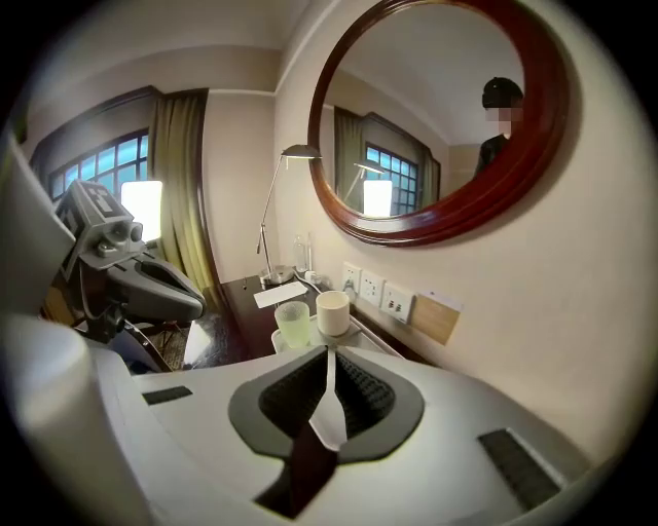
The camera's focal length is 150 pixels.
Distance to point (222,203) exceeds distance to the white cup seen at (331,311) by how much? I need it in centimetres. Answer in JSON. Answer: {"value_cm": 68.0}
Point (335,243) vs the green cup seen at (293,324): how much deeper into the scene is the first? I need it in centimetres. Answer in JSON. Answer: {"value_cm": 27.4}
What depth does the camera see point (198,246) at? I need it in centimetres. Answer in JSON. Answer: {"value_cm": 102.8}
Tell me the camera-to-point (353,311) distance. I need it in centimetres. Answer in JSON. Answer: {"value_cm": 53.4}
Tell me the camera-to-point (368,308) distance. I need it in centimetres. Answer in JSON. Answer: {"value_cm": 49.0}
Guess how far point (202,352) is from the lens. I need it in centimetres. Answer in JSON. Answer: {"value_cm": 32.1}
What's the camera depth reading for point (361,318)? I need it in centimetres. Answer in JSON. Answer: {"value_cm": 49.1}
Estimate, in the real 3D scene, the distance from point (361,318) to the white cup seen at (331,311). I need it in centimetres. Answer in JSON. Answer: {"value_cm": 18.2}
